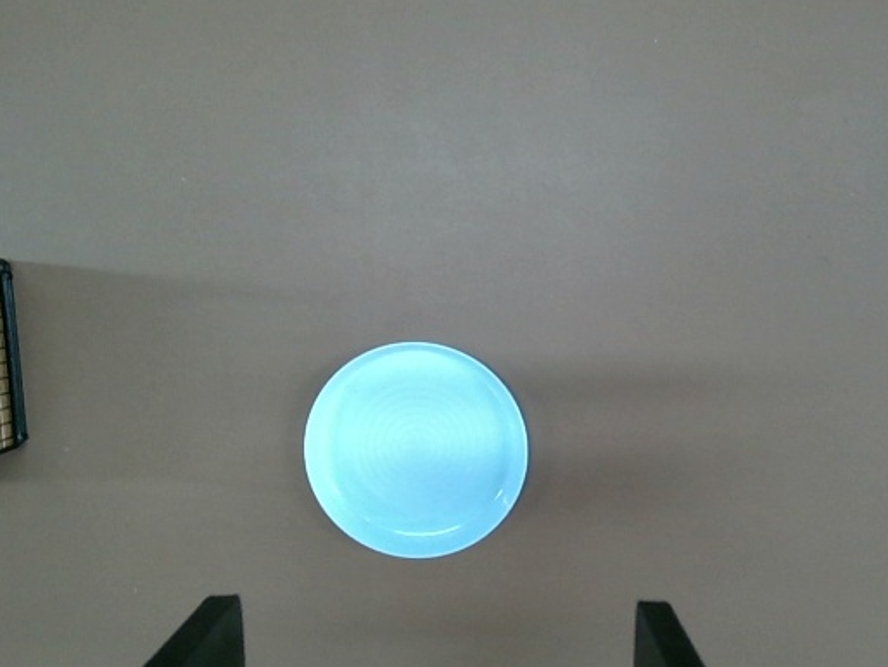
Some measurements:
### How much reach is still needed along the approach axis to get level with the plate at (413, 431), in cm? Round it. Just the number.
40

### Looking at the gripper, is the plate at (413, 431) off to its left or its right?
left

